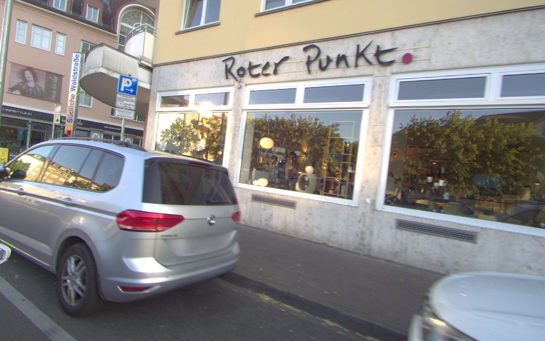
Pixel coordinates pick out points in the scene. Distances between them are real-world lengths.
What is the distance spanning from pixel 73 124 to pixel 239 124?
480 inches

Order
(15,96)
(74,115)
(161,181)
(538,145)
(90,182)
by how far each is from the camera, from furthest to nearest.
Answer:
(15,96), (74,115), (538,145), (90,182), (161,181)

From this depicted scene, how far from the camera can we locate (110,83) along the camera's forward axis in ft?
30.5

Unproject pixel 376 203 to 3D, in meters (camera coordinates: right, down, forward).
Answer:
(2.02, 0.49, 5.51)

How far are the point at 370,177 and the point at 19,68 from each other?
26060 millimetres

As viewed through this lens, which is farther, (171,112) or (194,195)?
(171,112)

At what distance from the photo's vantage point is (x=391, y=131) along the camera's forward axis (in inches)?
216

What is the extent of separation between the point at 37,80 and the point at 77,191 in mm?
24847

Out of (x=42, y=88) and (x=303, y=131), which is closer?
(x=303, y=131)

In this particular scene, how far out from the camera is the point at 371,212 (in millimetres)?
5545

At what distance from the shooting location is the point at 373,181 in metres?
5.58

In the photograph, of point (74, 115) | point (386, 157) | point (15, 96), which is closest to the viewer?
point (386, 157)

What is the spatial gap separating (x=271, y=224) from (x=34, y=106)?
77.2 ft

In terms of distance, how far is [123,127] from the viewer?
24.5 metres

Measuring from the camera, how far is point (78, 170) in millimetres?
2883

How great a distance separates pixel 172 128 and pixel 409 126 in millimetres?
8533

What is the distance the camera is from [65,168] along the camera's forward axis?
126 inches

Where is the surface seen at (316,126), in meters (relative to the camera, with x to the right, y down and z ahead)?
(1.68, -1.97, 11.02)

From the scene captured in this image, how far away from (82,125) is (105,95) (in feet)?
46.6

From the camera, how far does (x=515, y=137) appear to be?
10330mm

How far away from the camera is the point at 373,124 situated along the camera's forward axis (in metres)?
5.59

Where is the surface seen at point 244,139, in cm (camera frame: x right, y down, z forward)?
(-77, -95, 729)

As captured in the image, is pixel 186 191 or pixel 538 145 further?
pixel 538 145
